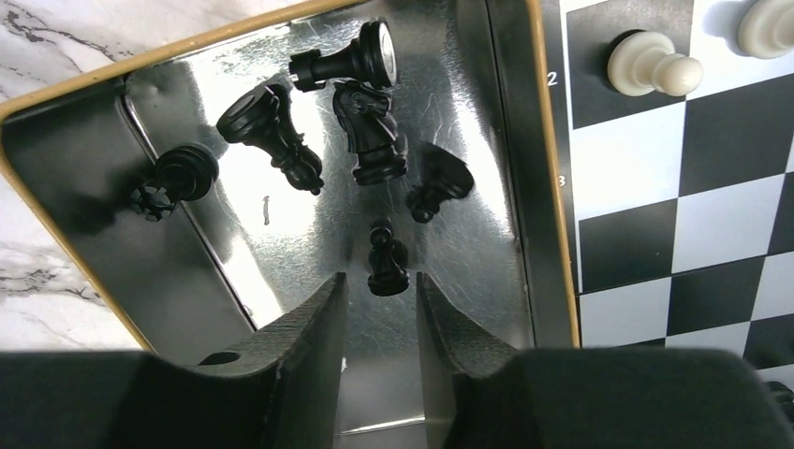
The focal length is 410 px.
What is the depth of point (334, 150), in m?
0.13
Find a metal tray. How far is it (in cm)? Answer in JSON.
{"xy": [199, 275], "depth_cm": 14.7}
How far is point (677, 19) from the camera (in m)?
0.10
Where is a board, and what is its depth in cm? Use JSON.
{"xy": [676, 180], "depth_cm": 12.6}
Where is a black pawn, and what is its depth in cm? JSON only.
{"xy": [255, 123], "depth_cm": 11.3}
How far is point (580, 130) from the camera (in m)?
0.12
